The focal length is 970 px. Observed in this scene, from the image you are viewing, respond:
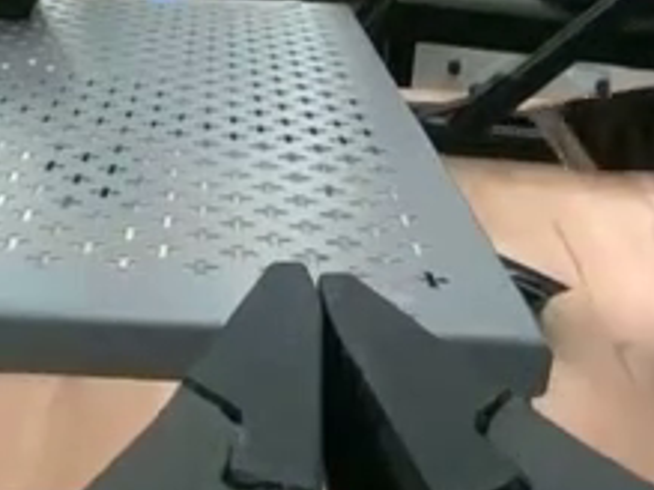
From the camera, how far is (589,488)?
65 mm

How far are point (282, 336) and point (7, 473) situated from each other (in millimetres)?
307

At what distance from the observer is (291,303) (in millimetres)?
96

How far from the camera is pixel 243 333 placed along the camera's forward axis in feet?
0.289

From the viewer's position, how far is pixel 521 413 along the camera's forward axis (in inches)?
2.97

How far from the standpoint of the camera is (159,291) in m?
0.184

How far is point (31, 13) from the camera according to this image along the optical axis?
1.236 feet

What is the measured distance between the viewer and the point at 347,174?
0.810 ft

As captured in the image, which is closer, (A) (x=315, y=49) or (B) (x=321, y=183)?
(B) (x=321, y=183)

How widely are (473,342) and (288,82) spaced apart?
0.160m

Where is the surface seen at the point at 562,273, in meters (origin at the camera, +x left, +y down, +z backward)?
(-0.138, 0.015, -0.593)

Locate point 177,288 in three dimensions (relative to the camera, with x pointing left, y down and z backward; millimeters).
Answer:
(29, 8, -186)

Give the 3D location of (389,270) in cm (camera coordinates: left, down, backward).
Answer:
(-1.2, 0.5, -20.1)

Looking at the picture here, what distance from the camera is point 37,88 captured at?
290 millimetres

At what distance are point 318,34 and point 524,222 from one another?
30.2cm

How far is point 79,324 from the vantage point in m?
0.173

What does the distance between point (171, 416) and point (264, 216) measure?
0.488 feet

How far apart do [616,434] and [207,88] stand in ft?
0.860

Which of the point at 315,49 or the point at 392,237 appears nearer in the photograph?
the point at 392,237
